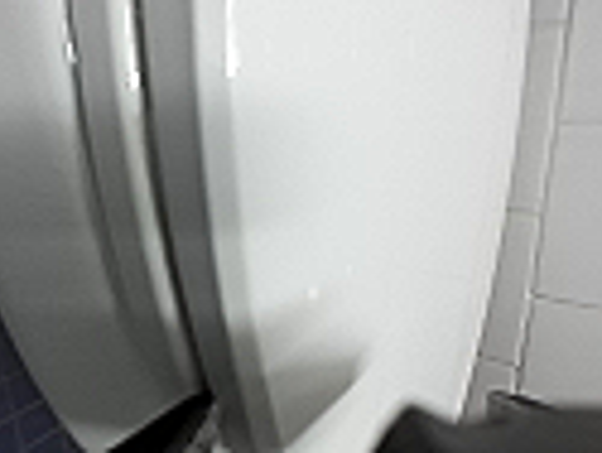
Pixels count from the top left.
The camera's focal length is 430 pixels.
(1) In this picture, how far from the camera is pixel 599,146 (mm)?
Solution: 377 mm
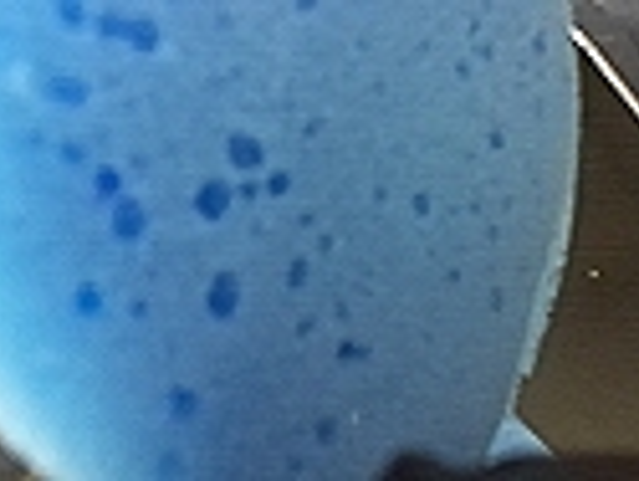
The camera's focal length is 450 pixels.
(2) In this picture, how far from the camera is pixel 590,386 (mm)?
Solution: 238 mm
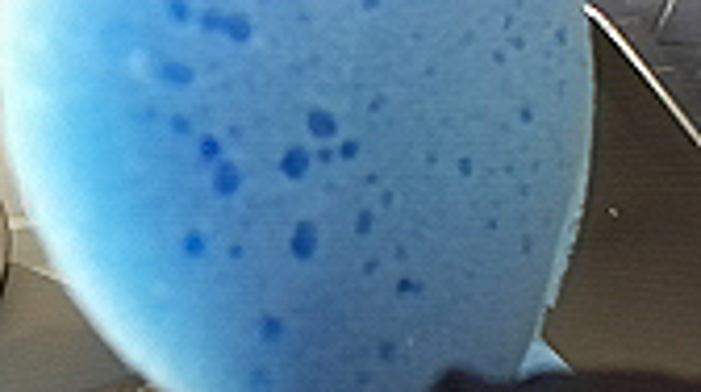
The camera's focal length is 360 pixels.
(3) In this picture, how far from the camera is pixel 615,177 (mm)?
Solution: 207 mm
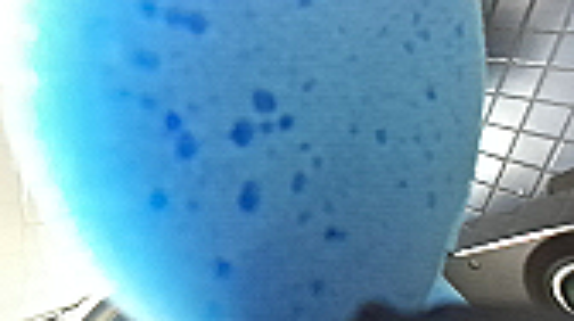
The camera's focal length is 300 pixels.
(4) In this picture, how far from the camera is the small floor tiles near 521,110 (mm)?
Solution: 481 mm
